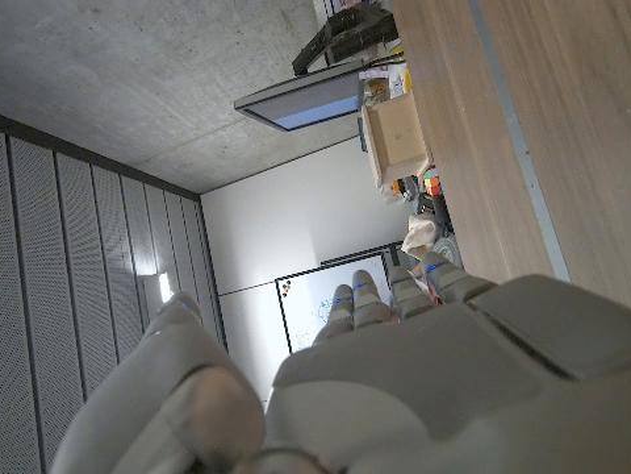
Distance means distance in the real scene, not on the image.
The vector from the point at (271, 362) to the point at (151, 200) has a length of 1.50 m.
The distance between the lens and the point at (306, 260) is 2.42 m.
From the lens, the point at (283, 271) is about 2.45 m away.
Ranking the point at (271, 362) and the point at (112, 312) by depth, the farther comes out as the point at (271, 362).
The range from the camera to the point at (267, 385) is 2.35 m.
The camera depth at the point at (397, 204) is 2.35 m.
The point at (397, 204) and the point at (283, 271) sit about 1.04 m from each other.
